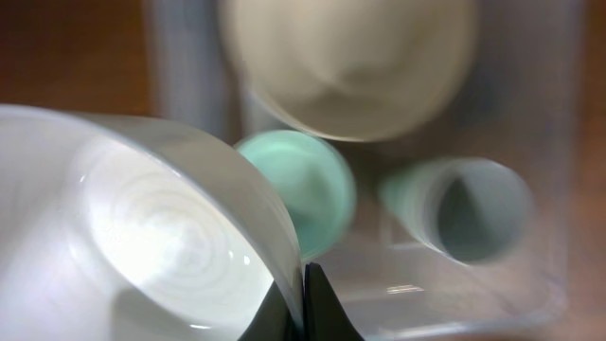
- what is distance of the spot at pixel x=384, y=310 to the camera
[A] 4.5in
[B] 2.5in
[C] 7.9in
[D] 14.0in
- D
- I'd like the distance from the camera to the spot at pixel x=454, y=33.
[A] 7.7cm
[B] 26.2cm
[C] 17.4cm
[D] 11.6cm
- B
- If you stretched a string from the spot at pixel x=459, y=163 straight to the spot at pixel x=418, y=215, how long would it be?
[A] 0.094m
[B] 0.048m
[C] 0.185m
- B
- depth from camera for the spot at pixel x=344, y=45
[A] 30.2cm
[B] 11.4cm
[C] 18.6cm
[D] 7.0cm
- A
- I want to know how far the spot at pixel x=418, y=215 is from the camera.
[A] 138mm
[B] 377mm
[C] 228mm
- C
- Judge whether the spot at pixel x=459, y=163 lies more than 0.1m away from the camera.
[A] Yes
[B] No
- A
